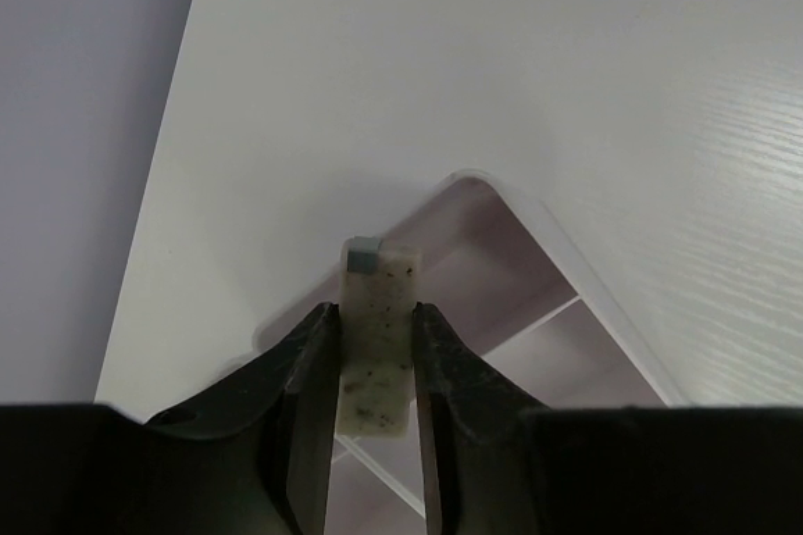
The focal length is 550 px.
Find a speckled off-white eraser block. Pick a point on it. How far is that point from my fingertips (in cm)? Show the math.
Where the fingertips would meet: at (377, 313), depth ≈ 14.9 cm
Speckled off-white eraser block: at (378, 282), depth ≈ 13.8 cm
Forward = object depth - fingertip depth = 13.8 - 14.9 = -1.1 cm
Right of the fingertips ≈ 0.1 cm
Down from the fingertips ≈ -0.9 cm
Distance = √(forward² + right² + down²) = √((-1.1)² + 0.1² + (-0.9)²) = 1.4 cm
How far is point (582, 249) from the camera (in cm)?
26.5
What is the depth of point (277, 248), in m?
0.330
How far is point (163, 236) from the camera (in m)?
0.363
